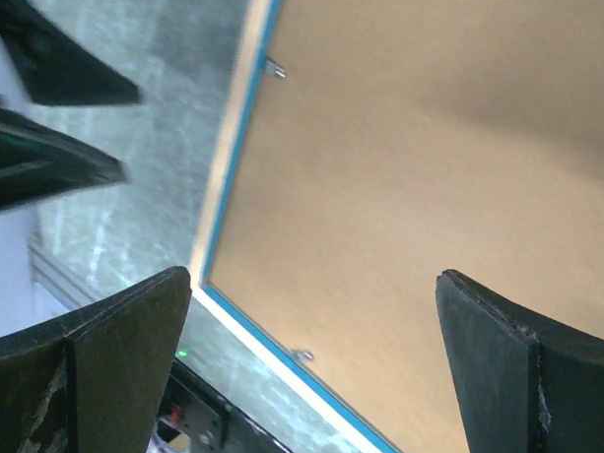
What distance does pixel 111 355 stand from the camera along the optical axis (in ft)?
0.329

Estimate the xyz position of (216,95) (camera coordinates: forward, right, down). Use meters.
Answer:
(0.325, -0.064, -0.099)

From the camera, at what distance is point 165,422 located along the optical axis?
49.7 centimetres

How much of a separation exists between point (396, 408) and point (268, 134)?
20.5 cm

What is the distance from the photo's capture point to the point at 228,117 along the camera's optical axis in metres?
0.303

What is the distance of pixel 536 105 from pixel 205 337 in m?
0.350

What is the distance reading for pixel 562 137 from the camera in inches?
7.32

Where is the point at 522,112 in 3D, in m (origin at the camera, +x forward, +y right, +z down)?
(0.193, 0.104, -0.053)

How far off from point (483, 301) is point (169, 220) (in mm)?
345

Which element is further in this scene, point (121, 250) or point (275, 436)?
point (121, 250)

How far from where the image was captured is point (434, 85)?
21.5 centimetres

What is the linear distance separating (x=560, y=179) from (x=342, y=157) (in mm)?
120

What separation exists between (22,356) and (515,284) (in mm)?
212

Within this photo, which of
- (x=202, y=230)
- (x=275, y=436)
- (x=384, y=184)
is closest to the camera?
(x=384, y=184)

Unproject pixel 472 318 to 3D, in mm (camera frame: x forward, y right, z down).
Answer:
(110, 45, 24)

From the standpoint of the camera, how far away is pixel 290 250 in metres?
0.308

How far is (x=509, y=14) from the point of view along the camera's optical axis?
0.186 metres

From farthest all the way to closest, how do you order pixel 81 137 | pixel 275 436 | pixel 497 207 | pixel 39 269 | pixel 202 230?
1. pixel 39 269
2. pixel 81 137
3. pixel 275 436
4. pixel 202 230
5. pixel 497 207

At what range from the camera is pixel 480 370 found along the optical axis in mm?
104

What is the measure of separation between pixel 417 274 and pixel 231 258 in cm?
16.0

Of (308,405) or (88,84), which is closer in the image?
(88,84)

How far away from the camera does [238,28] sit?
29.4 cm

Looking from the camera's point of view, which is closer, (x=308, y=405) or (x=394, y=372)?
(x=394, y=372)
